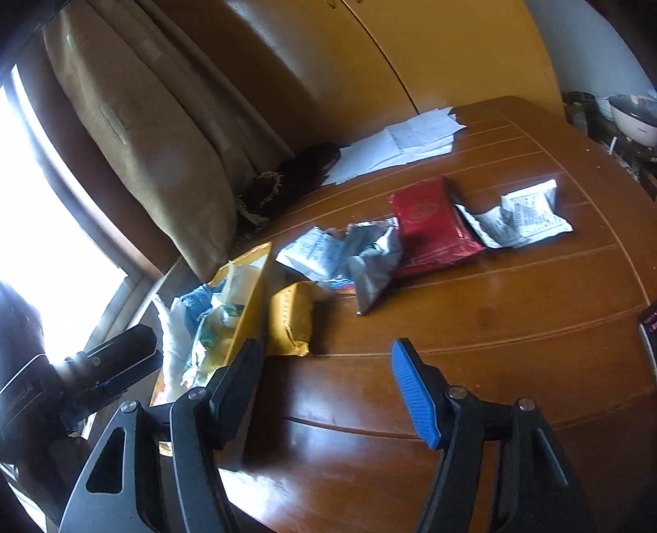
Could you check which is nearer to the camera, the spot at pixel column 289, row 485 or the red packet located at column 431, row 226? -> the spot at pixel column 289, row 485
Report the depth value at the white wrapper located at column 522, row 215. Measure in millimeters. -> about 180 mm
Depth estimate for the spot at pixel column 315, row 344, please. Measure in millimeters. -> about 238 mm
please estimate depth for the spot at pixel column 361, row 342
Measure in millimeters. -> about 210 mm
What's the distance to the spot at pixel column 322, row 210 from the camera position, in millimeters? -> about 442 mm
